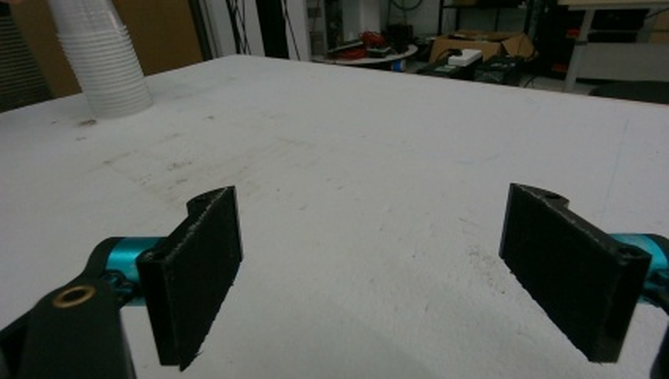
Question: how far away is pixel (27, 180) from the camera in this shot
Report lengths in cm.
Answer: Approximately 29.1 cm

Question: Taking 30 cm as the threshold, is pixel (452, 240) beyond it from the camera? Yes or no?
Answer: No

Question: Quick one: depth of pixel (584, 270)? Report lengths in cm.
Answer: Approximately 6.9 cm

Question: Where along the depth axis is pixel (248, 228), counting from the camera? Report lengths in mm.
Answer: Approximately 213 mm

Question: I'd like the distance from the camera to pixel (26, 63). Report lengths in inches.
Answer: Approximately 53.6 in

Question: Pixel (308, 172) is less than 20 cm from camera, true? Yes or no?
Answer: No

